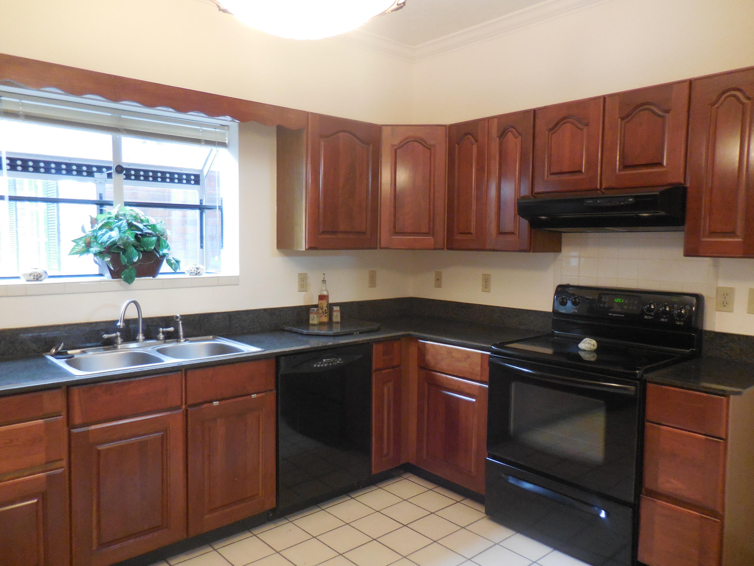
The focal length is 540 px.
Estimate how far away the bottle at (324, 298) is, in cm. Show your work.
Opposite edges: (323, 274), (323, 323)
Physical size ≈ 30.0 cm
Apparent size = 323 - 274 = 49 px
Distance from the camera = focal length × physical size / apparent size = 540 × 30.0 / 49 = 330.6 cm
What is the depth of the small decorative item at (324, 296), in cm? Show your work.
Opposite edges: (323, 274), (323, 323)
Physical size ≈ 30.1 cm
Apparent size = 323 - 274 = 49 px
Distance from the camera = focal length × physical size / apparent size = 540 × 30.1 / 49 = 331.7 cm
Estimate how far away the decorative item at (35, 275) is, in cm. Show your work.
Opposite edges: (20, 275), (48, 274)
Physical size ≈ 13.7 cm
Apparent size = √((48 - 20)² + (275 - 274)²) = 28 px
Distance from the camera = focal length × physical size / apparent size = 540 × 13.7 / 28 = 264.2 cm
